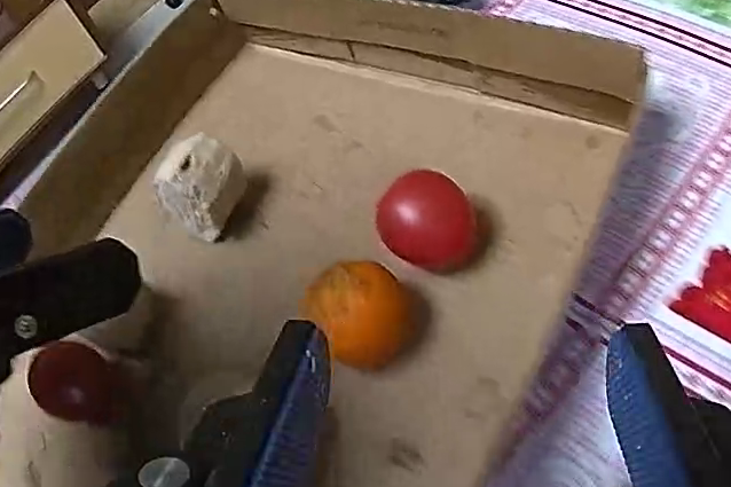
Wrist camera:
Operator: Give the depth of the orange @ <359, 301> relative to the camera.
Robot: Approximately 200 millimetres
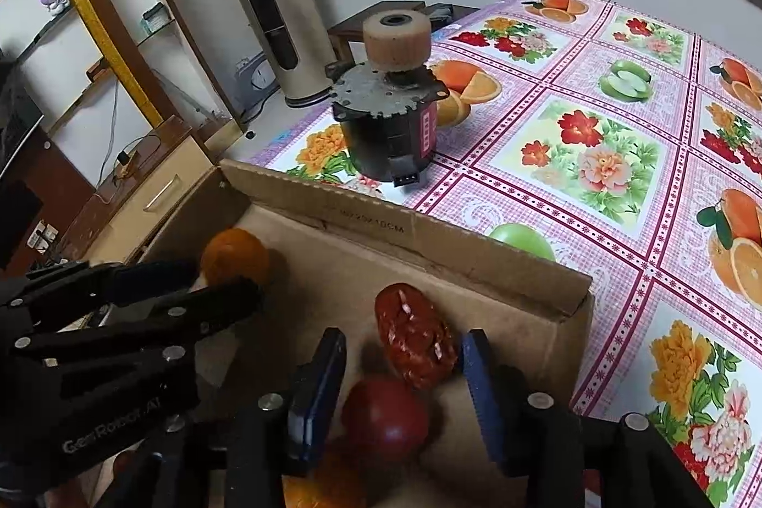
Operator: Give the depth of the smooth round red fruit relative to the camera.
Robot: Approximately 104 millimetres
